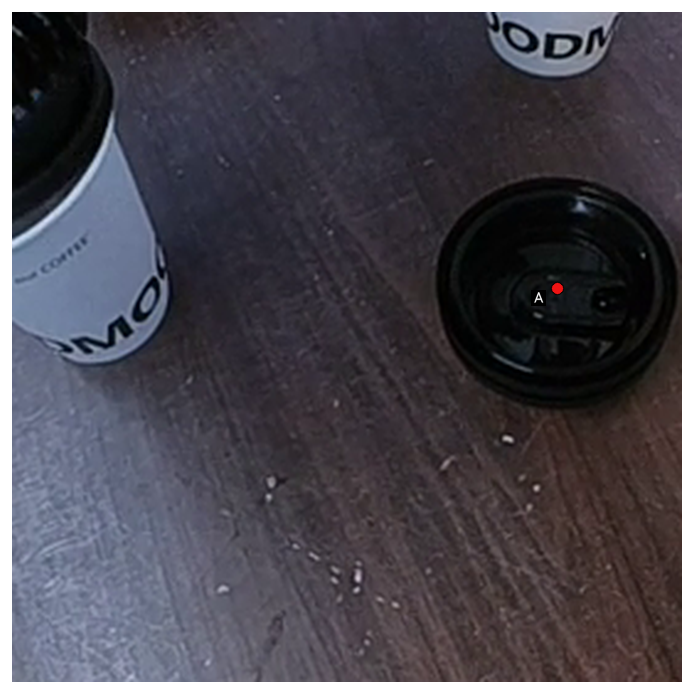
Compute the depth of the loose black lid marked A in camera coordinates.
roughly 12.1 inches

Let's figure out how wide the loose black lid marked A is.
roughly 3.5 inches

